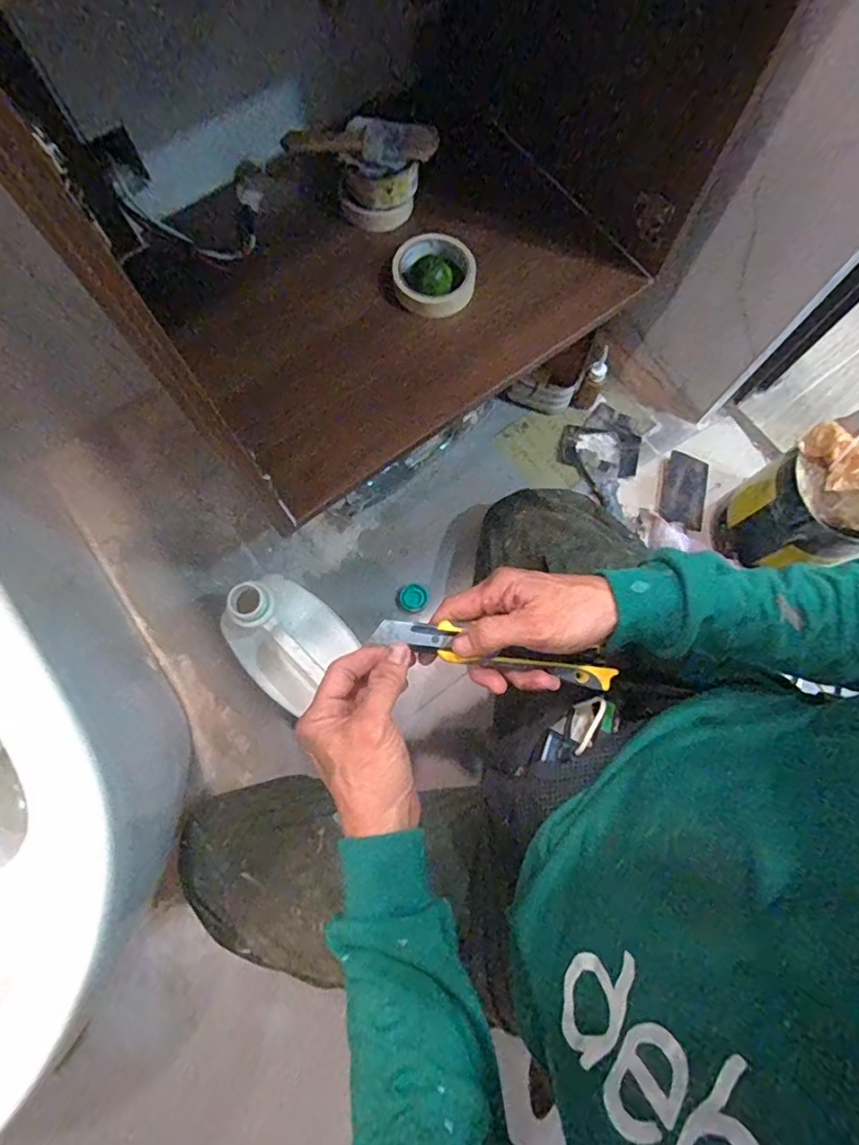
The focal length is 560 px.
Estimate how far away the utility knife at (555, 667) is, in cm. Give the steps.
Edge pixels: (378, 626), (612, 684)
Real size across the view ≈ 17.6 cm
Apparent size = √((612 - 378)² + (684 - 626)²) = 241 px
Distance = focal length · real size / apparent size = 560 · 17.6 / 241 = 40.9 cm
